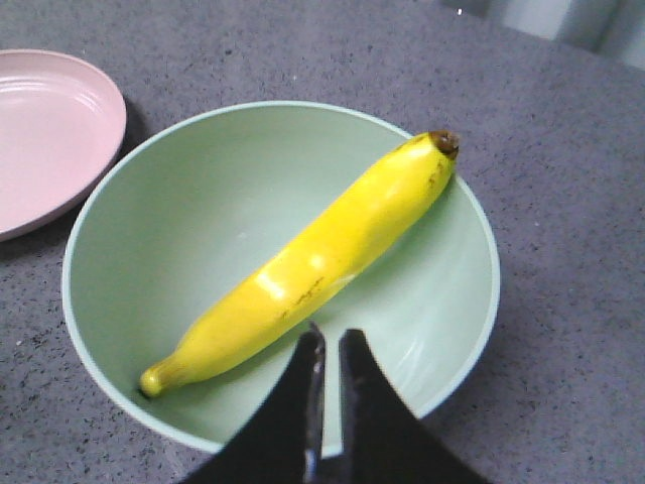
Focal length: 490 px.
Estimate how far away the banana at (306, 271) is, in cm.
23.9
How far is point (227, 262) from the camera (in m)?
0.310
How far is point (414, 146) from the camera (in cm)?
24.7
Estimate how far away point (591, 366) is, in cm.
30.4
